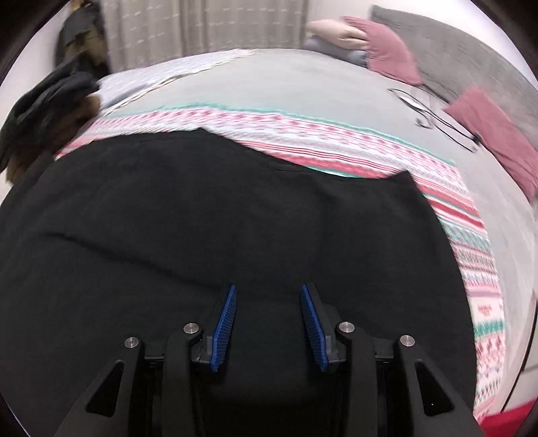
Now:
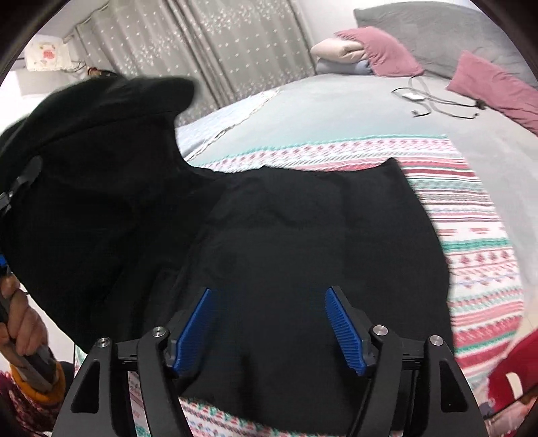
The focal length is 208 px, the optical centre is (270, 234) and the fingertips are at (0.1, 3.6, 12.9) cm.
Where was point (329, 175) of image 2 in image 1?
[315, 174]
